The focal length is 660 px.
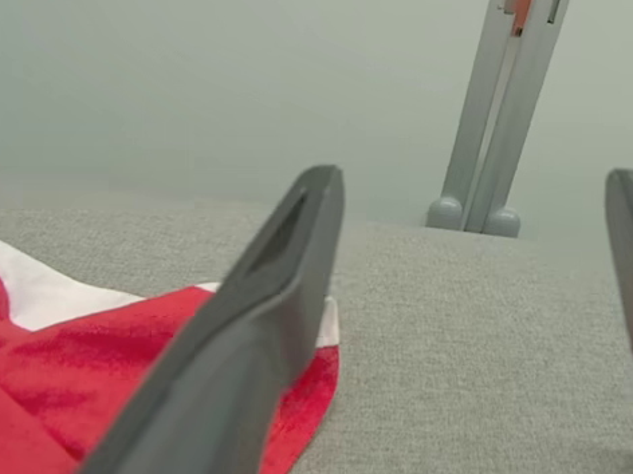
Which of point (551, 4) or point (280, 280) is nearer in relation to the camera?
point (280, 280)

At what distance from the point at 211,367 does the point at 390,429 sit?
229 millimetres

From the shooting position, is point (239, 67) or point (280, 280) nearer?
point (280, 280)

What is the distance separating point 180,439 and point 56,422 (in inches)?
7.50

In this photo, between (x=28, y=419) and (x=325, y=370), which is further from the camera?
(x=325, y=370)

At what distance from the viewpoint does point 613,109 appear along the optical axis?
691 millimetres

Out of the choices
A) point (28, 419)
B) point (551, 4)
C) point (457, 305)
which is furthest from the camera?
point (551, 4)

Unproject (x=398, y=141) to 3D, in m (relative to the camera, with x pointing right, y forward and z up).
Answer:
(0.093, 0.735, 0.109)

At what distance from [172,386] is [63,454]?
7.03 inches

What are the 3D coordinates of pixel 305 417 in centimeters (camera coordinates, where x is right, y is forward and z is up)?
(-0.3, 28.1, -7.2)

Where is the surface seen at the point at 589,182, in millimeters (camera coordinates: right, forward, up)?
(326, 740, 63)

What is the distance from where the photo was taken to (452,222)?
2.554 feet

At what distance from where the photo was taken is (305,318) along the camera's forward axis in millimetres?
87

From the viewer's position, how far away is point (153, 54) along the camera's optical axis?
694 millimetres

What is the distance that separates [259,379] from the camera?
0.260ft

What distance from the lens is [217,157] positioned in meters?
0.76

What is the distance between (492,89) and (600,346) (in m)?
0.41

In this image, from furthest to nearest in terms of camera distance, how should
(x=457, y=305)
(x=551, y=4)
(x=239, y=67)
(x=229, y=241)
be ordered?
(x=239, y=67)
(x=551, y=4)
(x=229, y=241)
(x=457, y=305)

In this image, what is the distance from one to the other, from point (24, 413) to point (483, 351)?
20.3 centimetres

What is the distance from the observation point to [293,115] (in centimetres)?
72.4

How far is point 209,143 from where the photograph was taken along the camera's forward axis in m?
0.75

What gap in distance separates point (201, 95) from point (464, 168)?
302mm

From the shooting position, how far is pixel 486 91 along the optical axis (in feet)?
2.29
